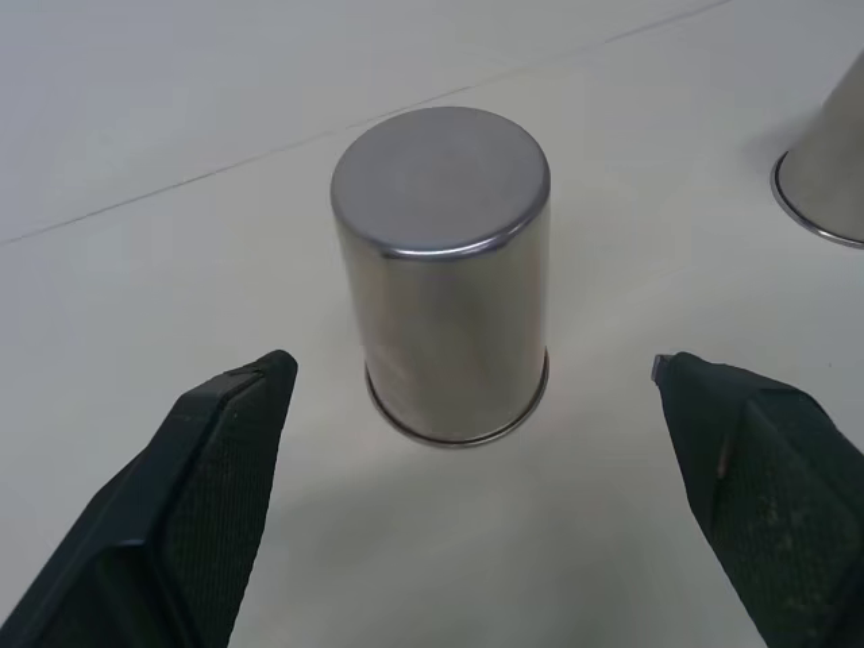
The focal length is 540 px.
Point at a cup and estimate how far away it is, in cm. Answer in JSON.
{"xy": [444, 273], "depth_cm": 11.2}
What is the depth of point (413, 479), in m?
0.152
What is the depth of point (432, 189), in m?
0.116
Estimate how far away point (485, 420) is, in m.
0.158
